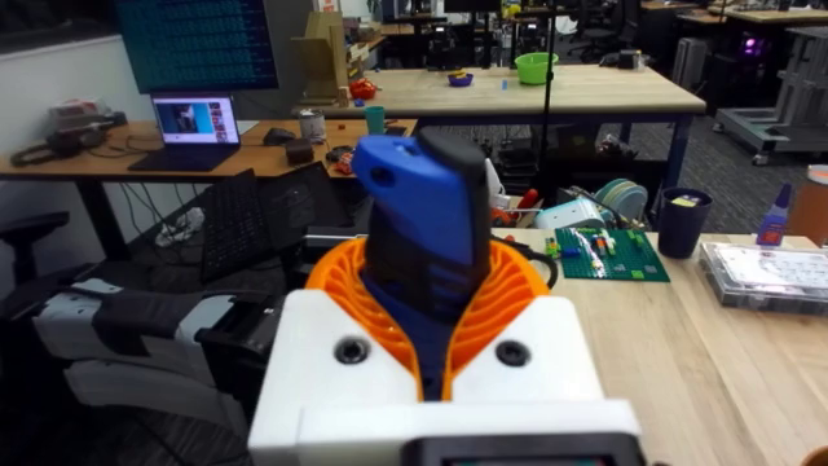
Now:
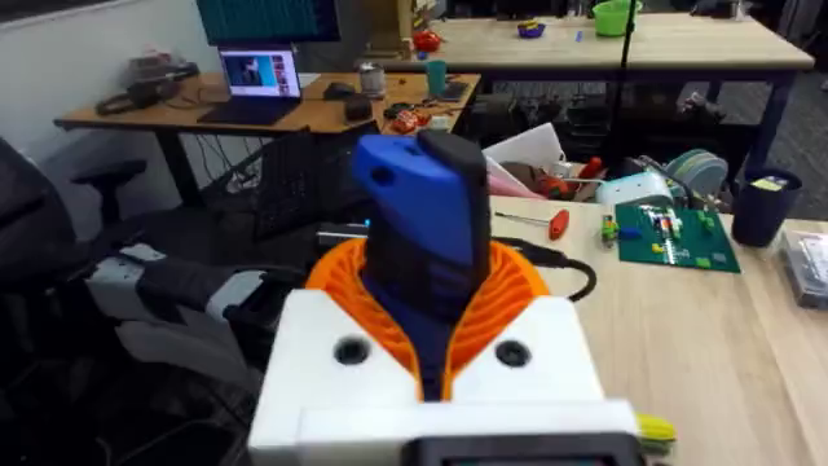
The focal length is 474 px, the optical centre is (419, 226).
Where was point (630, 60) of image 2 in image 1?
[552, 104]
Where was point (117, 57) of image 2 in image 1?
[35, 107]
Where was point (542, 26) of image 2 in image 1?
[470, 76]
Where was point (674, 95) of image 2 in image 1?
[592, 137]
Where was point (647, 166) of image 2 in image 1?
[578, 195]
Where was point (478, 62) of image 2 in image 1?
[412, 109]
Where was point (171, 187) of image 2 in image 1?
[94, 242]
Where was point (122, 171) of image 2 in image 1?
[42, 223]
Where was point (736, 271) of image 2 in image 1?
[666, 280]
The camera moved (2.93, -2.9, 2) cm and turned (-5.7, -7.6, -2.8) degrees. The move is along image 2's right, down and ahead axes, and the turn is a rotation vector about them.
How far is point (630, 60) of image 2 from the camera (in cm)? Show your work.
Match in image 1: (552, 104)
Lens distortion: small
With the camera's turn undone = (552, 104) rotated by (5.7, 7.6, 2.8) degrees = (636, 54)
Shift in x = 636 - 630 = 6 px, too small to triangulate
Estimated depth ≈ 193.5 cm
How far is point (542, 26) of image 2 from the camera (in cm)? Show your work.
Match in image 1: (470, 76)
Lens distortion: small
With the camera's turn undone = (470, 76) rotated by (5.7, 7.6, 2.8) degrees = (547, 22)
Shift in x = 547 - 542 = 5 px, too small to triangulate
Estimated depth ≈ 242.6 cm
